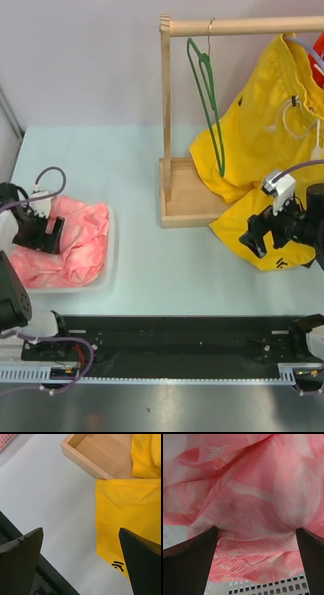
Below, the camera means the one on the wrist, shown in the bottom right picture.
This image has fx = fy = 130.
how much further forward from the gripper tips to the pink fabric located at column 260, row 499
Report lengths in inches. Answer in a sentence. The forward distance from the fingertips along the tool axis to the pink fabric located at column 260, row 499 is 0.3 in.
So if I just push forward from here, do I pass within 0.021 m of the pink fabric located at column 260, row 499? no
